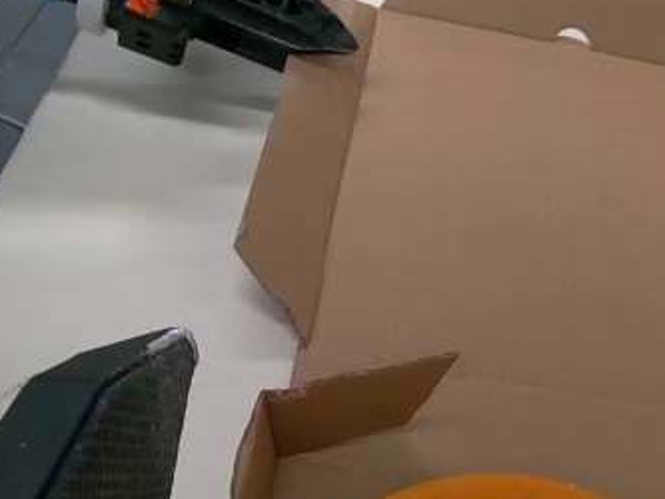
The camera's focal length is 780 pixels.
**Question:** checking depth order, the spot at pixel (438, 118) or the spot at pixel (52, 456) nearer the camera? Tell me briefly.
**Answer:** The spot at pixel (52, 456).

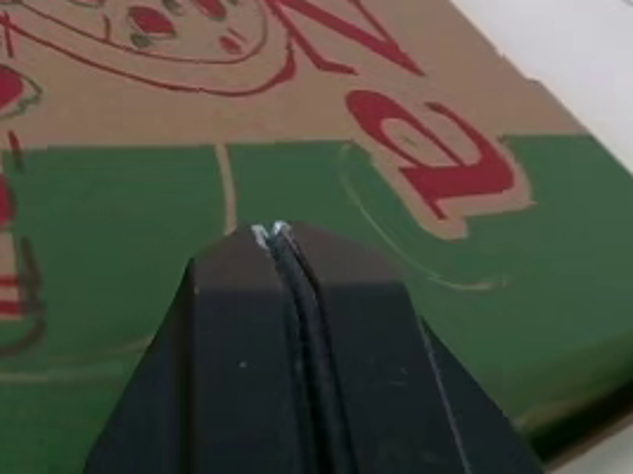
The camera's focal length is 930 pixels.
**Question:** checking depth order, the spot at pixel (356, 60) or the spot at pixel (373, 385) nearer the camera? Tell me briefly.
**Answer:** The spot at pixel (373, 385).

